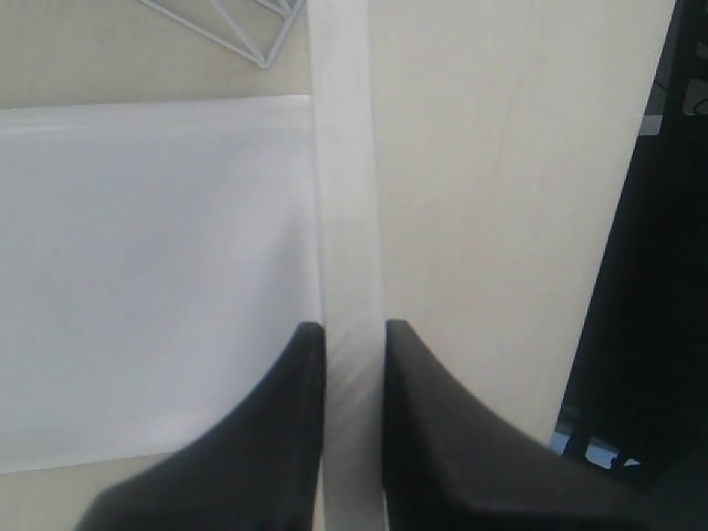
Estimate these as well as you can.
Prompt: Estimate how far from the lens point column 59, row 493 is.
Response: 12.1 inches

Prompt: Estimate the distance between the camera and point column 77, row 48.
Response: 12.6 inches

Prompt: Determine whether point column 85, row 47 is located at a distance greater than 28 inches from the camera. (yes/no)
Response: no

